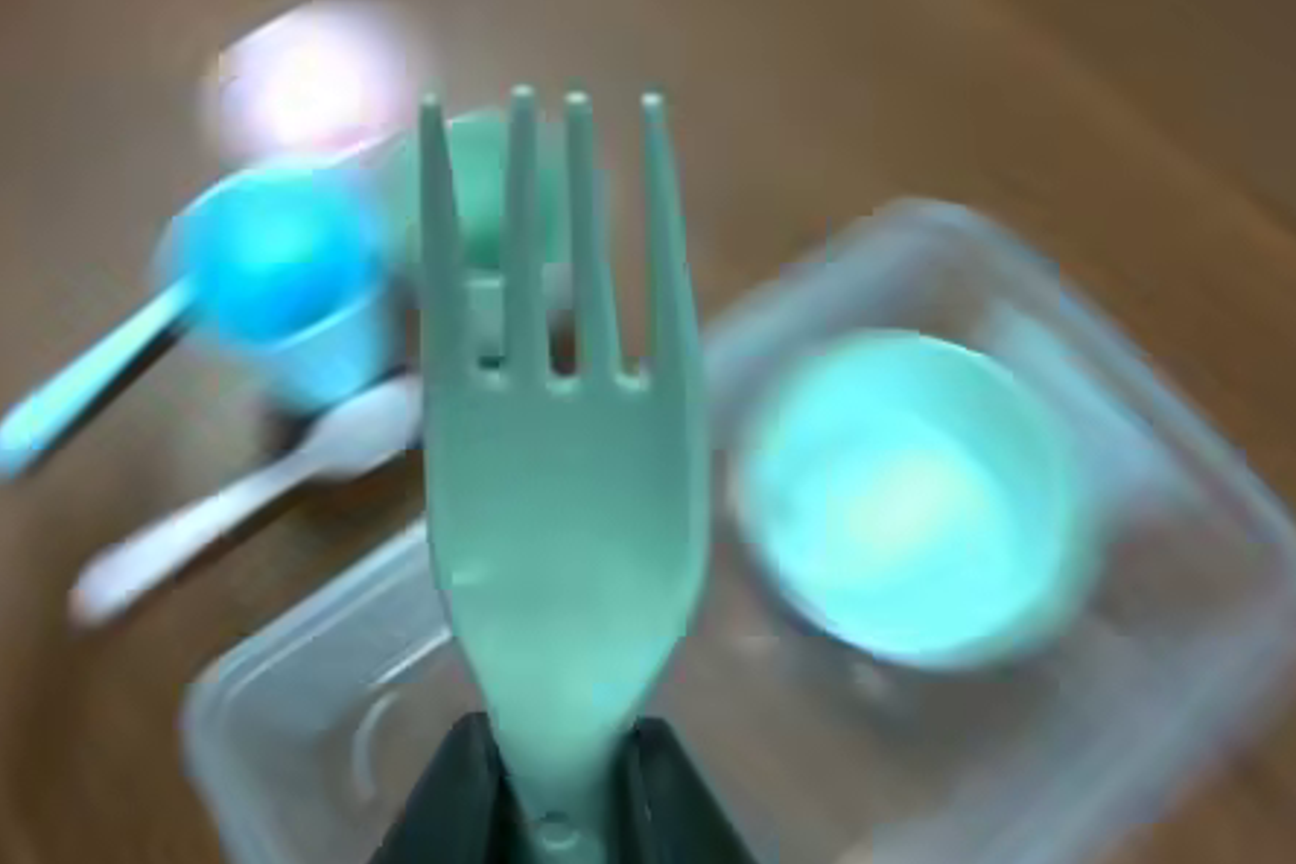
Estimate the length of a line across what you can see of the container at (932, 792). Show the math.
Real size ≈ 25.0 cm
Edge pixels: (712, 333), (1140, 824)
Size in the image = √((1140 - 712)² + (824 - 333)²) = 651 px
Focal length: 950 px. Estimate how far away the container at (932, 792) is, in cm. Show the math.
Depth = focal length · real size / size in the image = 950 · 25.0 / 651 = 36.5 cm
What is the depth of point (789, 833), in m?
0.35
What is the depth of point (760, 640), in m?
0.38
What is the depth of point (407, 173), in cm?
37.1
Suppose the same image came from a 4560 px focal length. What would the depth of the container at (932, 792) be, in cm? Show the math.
Depth = focal length · real size / size in the image = 4560 · 25.0 / 651 = 175.1 cm
